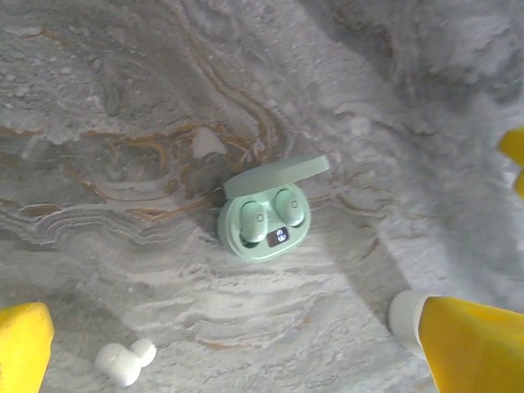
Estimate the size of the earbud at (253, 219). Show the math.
Physical size ≈ 2.3 cm
Endpoints: (253, 201), (253, 243)
Size in the image = 243 − 201 = 42 px
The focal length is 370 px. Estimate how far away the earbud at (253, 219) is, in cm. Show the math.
Depth = focal length × physical size / size in the image = 370 × 2.3 / 42 = 20.3 cm
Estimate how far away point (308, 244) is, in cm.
24.2
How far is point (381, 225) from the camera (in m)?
0.280
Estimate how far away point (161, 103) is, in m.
0.203
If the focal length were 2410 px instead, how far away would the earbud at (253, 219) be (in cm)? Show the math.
Depth = focal length × physical size / size in the image = 2410 × 2.3 / 42 = 132.0 cm
